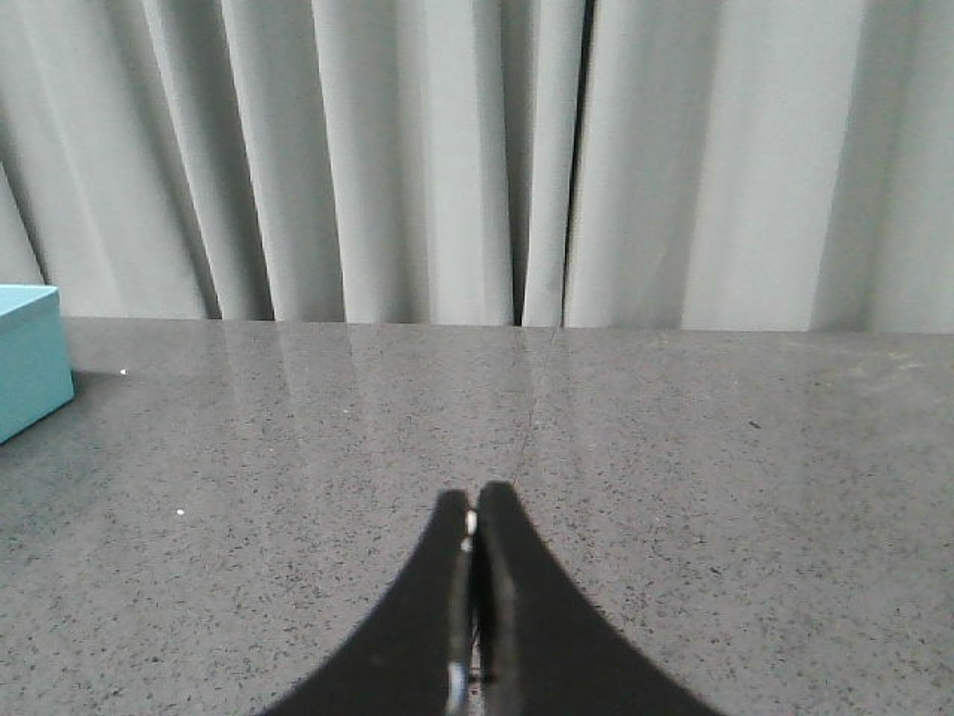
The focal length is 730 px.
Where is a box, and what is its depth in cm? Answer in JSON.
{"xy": [30, 360], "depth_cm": 60.1}
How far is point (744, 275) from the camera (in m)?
0.716
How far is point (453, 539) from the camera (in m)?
0.093
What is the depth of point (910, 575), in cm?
39.8
